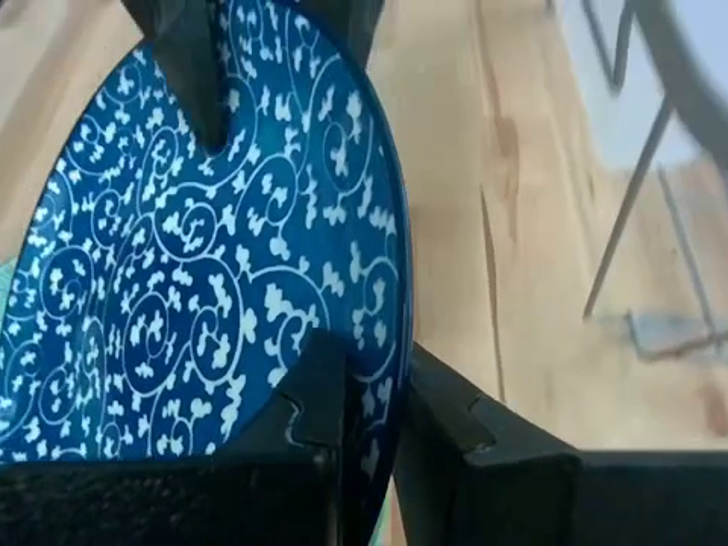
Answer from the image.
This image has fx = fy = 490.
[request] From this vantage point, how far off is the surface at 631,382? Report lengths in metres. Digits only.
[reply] 0.203
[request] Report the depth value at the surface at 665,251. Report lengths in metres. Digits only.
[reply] 0.232
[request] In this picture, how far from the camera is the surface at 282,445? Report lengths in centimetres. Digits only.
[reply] 6.0
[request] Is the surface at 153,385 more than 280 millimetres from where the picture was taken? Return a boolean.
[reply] False
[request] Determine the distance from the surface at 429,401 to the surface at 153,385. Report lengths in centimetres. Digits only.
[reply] 10.7
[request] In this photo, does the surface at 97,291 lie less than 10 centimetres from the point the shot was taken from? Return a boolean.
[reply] False
